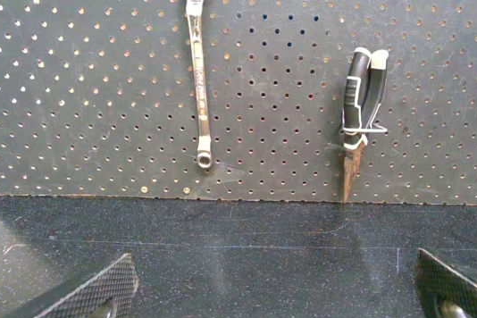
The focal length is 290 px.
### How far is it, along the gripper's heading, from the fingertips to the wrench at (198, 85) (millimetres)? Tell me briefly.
The gripper's remaining advance to be level with the wrench at (198, 85) is 227 mm.

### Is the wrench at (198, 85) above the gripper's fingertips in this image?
Yes.

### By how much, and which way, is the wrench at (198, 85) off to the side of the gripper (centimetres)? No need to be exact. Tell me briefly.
The TCP must translate sideways to align with the wrench at (198, 85), by 9 cm left.

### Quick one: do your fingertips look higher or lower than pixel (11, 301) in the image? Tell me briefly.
The fingertips are higher in the image.

